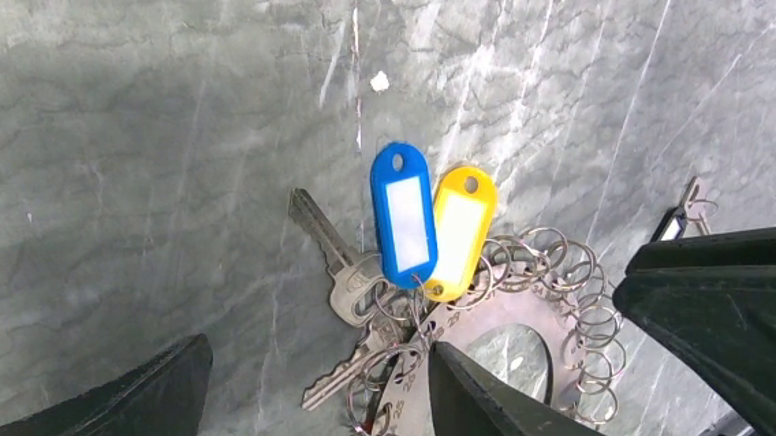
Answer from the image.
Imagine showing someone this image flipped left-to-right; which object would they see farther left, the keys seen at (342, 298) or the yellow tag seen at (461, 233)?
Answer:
the yellow tag
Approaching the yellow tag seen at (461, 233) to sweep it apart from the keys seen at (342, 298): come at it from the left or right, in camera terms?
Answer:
left
